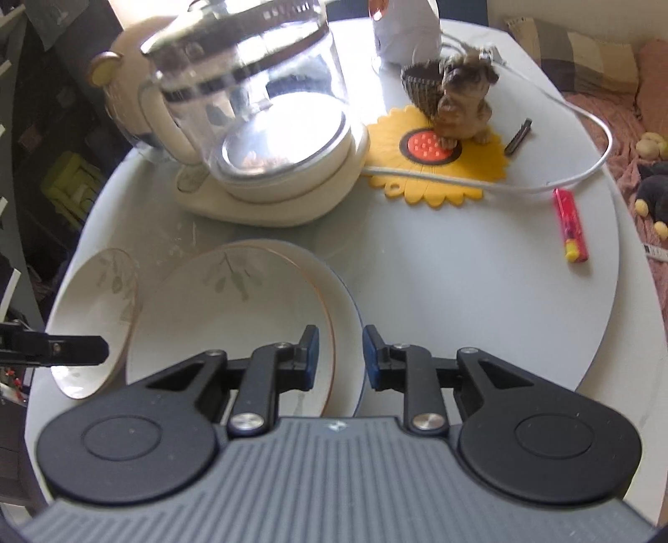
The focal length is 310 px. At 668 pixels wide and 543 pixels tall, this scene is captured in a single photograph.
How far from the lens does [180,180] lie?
32.8 cm

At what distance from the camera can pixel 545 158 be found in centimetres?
28.3

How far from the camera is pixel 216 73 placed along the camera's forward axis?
160mm

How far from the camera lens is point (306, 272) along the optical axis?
22.9 centimetres

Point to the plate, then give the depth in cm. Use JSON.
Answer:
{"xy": [349, 305], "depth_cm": 20.7}

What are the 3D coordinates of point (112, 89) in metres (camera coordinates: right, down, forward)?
(-0.312, -0.234, 0.293)

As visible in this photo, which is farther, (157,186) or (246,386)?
(157,186)

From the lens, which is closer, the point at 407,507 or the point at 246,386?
the point at 407,507

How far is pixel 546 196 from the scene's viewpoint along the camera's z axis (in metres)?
0.26

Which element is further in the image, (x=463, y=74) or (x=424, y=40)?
(x=424, y=40)

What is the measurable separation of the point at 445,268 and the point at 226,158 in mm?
226

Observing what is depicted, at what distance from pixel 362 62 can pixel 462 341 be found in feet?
1.61

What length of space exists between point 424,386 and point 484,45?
0.64m

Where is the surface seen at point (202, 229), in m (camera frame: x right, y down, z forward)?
(-0.153, -0.034, 0.326)

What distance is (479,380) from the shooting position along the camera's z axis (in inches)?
2.73

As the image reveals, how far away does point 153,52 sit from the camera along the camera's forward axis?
0.15 m

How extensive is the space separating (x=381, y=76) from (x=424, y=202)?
279 mm

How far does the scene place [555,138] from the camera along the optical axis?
11.75 inches
